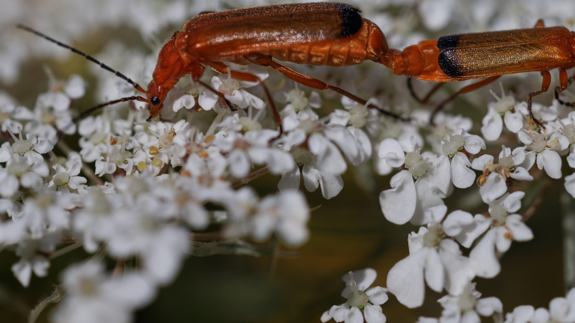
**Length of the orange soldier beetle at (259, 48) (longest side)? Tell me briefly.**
Somewhere around 0.6 inches.

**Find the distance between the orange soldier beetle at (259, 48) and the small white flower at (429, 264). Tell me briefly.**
roughly 0.4 inches

